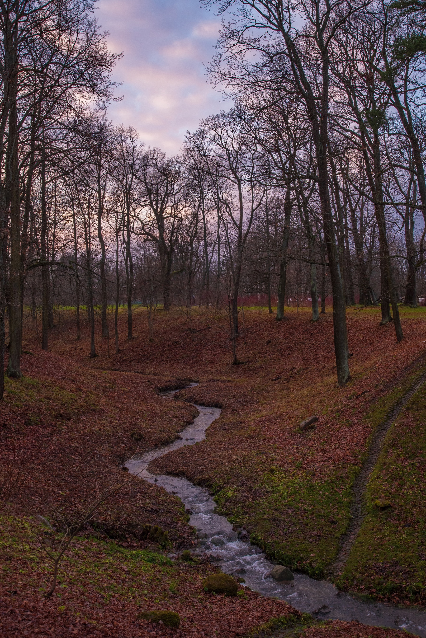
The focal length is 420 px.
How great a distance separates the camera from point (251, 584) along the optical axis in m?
6.64

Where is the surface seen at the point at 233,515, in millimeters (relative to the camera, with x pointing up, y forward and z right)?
(-4050, 8746, 421)

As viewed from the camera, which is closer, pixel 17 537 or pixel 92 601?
pixel 92 601

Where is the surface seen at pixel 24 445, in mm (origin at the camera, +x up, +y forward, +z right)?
(-3116, 10427, -4656)

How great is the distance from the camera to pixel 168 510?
8.82 m

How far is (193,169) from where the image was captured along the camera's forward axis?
31.8m

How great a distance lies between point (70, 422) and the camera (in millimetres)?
12984

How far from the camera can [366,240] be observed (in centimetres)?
3016

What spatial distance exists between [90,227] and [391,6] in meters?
23.6

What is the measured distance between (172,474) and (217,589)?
5102mm

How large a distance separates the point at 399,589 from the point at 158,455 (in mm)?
7783

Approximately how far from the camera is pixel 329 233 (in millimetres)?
14095

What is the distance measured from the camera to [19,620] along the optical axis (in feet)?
13.5

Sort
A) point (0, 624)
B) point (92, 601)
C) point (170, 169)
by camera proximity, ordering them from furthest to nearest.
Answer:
point (170, 169)
point (92, 601)
point (0, 624)

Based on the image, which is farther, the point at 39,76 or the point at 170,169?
the point at 170,169

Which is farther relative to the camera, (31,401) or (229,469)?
(31,401)

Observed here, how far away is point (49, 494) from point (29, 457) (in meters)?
1.74

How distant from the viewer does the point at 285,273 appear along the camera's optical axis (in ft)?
88.0

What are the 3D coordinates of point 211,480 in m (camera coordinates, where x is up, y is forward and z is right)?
(-3.95, 10.39, -0.03)

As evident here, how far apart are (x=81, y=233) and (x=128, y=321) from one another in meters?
7.72

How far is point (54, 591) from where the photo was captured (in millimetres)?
4821

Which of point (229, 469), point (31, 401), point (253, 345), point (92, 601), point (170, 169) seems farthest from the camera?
point (170, 169)

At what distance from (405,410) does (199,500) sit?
18.9 feet
